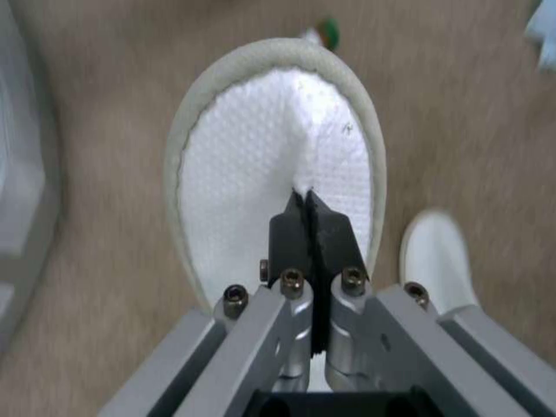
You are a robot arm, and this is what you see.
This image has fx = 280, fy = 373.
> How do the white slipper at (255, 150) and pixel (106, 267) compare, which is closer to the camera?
white slipper at (255, 150)
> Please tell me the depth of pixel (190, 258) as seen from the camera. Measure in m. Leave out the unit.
0.17
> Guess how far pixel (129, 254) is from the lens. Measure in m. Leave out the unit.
0.43
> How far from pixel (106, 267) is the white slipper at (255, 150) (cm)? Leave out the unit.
39
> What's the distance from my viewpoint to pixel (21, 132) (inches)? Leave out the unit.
14
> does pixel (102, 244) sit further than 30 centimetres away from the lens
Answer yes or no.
yes
